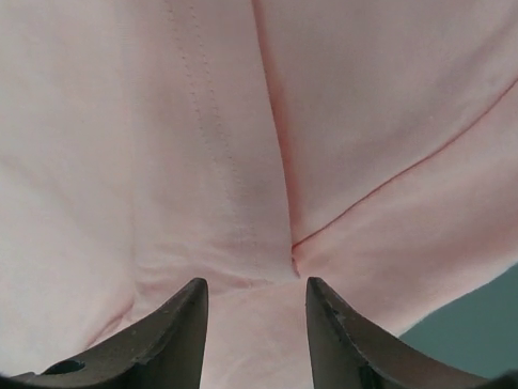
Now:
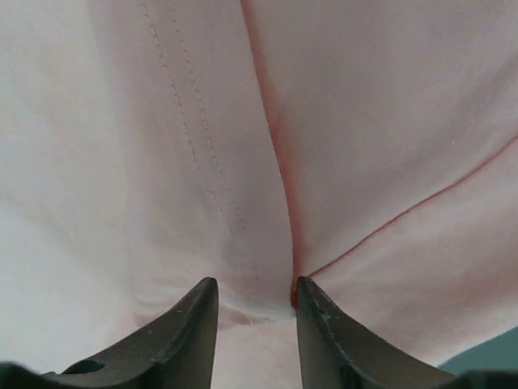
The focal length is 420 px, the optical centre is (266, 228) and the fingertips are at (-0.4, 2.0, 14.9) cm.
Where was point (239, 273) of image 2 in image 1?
[238, 239]
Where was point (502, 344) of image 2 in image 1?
[471, 305]
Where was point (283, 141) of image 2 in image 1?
[282, 112]
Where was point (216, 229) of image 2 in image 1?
[217, 197]
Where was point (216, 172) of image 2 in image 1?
[220, 140]
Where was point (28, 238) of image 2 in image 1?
[32, 206]
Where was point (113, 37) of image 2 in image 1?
[129, 13]
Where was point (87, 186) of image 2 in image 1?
[94, 155]
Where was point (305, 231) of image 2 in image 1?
[299, 199]
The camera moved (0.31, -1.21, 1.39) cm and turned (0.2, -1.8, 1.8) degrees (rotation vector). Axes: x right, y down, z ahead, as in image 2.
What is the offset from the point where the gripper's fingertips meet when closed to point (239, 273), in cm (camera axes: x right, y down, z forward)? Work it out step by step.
Match in image 1: (238, 239)
Lens distortion: small
With the camera's turn undone = (238, 239) rotated by (-0.2, 1.8, -1.8) degrees = (252, 241)
Shift in y = 241 - 273 = -32 px
Pixels from centre = 241 - 228 = 13 px
Depth = (focal length × move down - pixels from centre × move ahead) / shift = (420 × (-1.21) - 13 × 1.39) / (-32) = (-508.2 - 18.07) / (-32) = -526.27 / (-32) = 16.4 cm
Right of the camera = (x - centre x) × depth / focal length = (239 - 266) × 16.4 / 420 = -1.1 cm
Down from the camera = (y - centre y) × depth / focal length = (273 - 228) × 16.4 / 420 = 1.8 cm
Offset = (right, down, depth) - fingertips = (-1.1, 1.8, 16.4) - (-0.4, 2.0, 14.9) = (-0.7, -0.2, 1.5) cm
Between the fingers? maybe
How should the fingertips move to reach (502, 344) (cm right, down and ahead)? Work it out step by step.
Match in image 1: (471, 305)
Lens distortion: small
With the camera's turn undone = (471, 305) rotated by (-0.2, 1.8, -1.8) degrees = (490, 301)
Shift in y = 301 - 344 = -43 px
Pixels from centre = 301 - 228 = 73 px
Depth = (focal length × move down - pixels from centre × move ahead) / shift = (420 × (-1.21) - 73 × 1.39) / (-43) = (-508.2 - 101.47) / (-43) = -609.67 / (-43) = 14.2 cm
Right of the camera = (x - centre x) × depth / focal length = (502 - 266) × 14.2 / 420 = 8.0 cm
Down from the camera = (y - centre y) × depth / focal length = (344 - 228) × 14.2 / 420 = 3.9 cm
Offset = (right, down, depth) - fingertips = (8.0, 3.9, 14.2) - (-0.4, 2.0, 14.9) = (8.4, 1.9, -0.7) cm
Between the fingers? no
